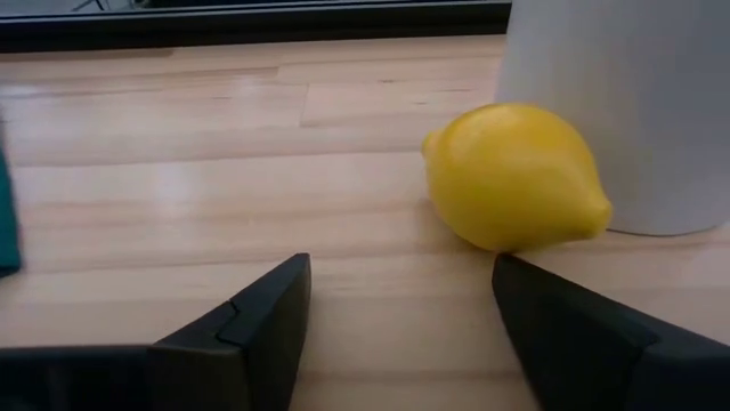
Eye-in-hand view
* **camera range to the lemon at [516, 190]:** 3.4 inches
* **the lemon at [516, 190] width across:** 1.6 inches
